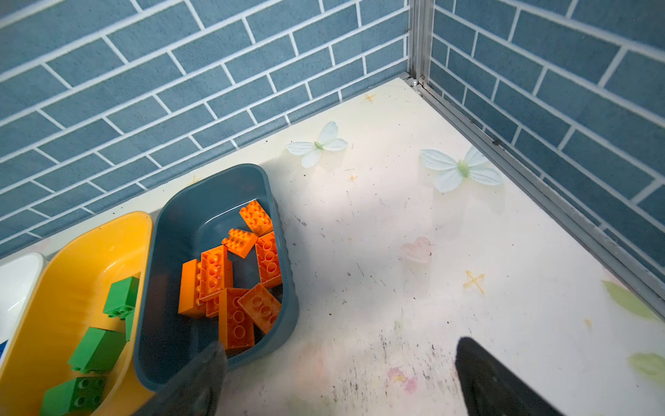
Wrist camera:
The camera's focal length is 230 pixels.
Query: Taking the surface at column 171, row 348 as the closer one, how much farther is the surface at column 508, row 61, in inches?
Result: About 2.6 in further away.
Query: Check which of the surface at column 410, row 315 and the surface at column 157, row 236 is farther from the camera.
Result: The surface at column 157, row 236, it's more distant.
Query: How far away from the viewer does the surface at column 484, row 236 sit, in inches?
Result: Estimated at 11.0 in.
